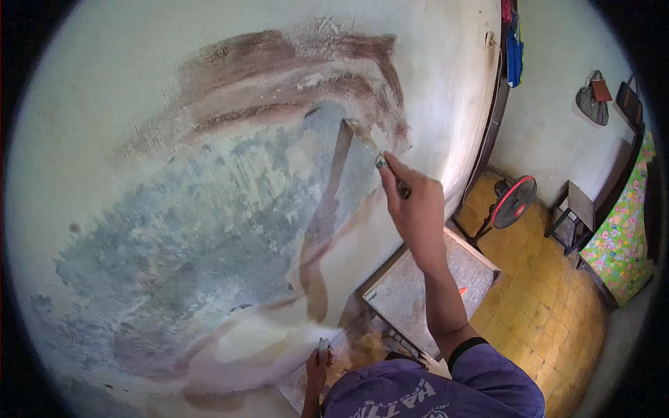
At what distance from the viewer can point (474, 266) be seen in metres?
0.830

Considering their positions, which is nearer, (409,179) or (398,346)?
(409,179)

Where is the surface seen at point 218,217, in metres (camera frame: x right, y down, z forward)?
(-0.160, 0.010, 0.264)

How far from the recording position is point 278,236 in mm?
370

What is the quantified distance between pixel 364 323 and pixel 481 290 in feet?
2.892

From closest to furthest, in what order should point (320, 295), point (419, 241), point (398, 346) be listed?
point (419, 241), point (320, 295), point (398, 346)

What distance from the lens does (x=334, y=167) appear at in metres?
0.374

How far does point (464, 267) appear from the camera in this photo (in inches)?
33.21

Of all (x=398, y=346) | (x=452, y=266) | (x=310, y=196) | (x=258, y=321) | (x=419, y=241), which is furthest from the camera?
(x=398, y=346)

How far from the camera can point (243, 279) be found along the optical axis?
36.7 centimetres

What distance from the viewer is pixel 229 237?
296 mm

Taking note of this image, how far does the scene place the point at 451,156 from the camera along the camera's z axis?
32.97 inches

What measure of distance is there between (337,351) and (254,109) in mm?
1564

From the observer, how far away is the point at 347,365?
48.74 inches

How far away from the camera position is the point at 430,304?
0.317 meters

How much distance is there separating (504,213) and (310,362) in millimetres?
1281

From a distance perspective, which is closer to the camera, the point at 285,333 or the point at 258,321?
the point at 258,321

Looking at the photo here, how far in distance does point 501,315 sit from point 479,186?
4.469 feet

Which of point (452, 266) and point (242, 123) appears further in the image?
point (452, 266)

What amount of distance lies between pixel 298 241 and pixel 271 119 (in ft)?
0.836

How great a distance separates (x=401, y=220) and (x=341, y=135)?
6.86 inches

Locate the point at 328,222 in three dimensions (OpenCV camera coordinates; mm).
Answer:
(-13, 25, 461)

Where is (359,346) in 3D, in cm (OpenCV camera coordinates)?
(17.5, 97.5, 129.9)
